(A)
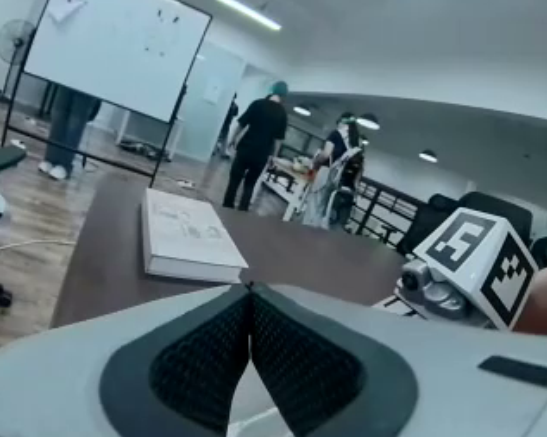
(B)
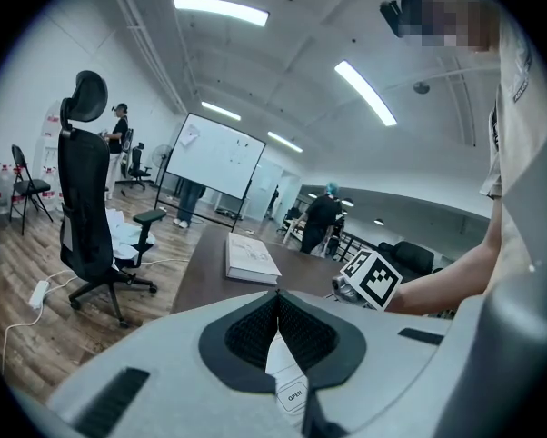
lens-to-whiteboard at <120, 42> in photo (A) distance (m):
1.33
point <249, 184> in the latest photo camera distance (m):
1.93
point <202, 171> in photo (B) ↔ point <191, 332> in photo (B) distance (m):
2.04
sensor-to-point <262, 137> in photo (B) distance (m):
4.49
